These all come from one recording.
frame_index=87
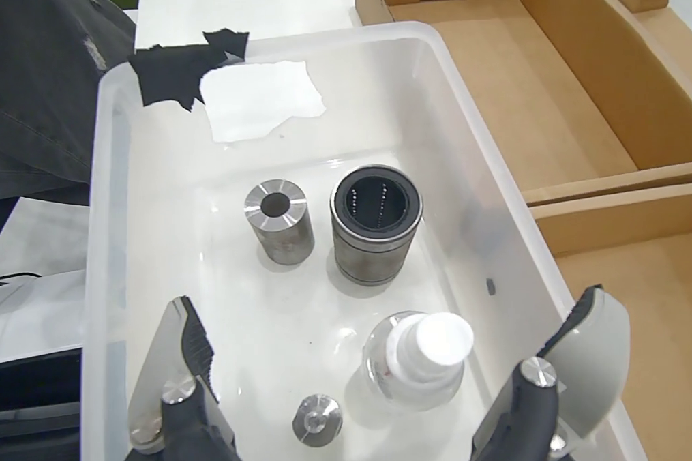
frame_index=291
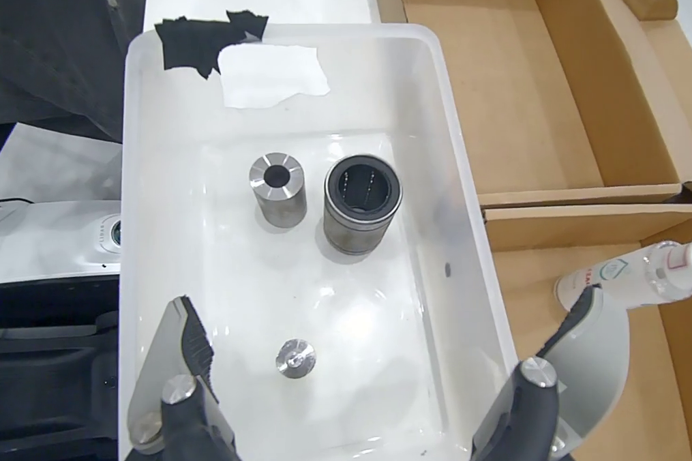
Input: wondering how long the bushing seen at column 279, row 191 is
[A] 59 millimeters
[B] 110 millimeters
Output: A
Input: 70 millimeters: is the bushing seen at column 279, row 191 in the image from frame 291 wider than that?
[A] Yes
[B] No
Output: B
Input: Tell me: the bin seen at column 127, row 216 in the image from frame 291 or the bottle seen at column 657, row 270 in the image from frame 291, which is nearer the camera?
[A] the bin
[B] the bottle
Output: A
